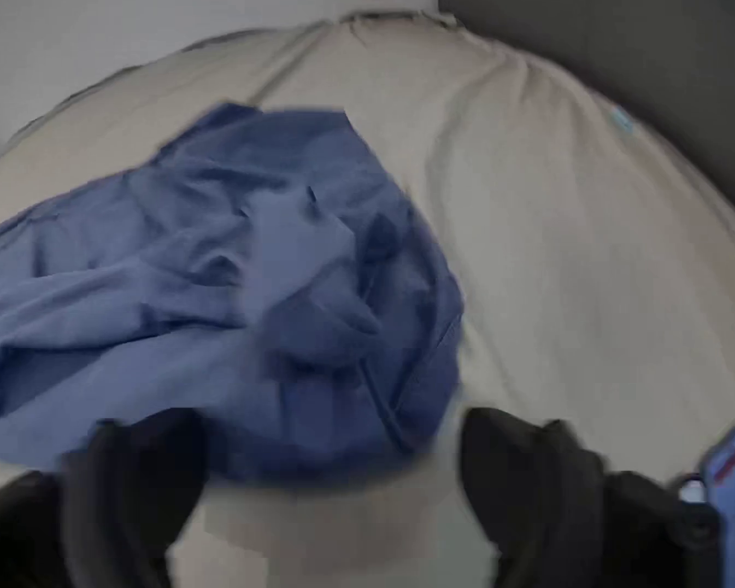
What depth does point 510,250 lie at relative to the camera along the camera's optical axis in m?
0.180

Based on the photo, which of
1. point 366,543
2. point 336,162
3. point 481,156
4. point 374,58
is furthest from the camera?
point 374,58

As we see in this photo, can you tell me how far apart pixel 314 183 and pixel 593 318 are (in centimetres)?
21.9

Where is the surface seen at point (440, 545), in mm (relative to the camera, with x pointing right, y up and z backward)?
(32, -99, -96)

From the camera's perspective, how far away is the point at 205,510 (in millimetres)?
100

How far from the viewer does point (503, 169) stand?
229 millimetres

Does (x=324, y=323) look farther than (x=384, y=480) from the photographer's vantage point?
Yes

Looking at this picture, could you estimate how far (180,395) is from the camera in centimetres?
14.4

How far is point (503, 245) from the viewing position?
0.597 feet

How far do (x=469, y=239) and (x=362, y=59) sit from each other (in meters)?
0.440

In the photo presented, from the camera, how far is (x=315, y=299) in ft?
0.531

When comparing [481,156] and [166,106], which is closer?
[481,156]

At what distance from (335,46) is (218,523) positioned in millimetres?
718

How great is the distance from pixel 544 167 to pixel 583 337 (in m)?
0.166

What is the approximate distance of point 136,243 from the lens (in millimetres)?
172

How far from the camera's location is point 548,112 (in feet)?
1.022

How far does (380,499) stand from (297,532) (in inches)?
1.42

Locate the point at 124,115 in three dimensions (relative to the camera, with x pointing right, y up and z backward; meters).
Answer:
(-0.429, 0.320, -0.377)

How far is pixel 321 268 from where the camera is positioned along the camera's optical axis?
17.2cm

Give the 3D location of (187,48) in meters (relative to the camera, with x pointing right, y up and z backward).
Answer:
(-0.615, 0.874, -0.742)

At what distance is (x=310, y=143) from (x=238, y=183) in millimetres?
72

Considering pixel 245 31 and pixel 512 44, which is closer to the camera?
pixel 512 44

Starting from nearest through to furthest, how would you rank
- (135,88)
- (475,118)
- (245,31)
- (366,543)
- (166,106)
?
1. (366,543)
2. (475,118)
3. (166,106)
4. (135,88)
5. (245,31)
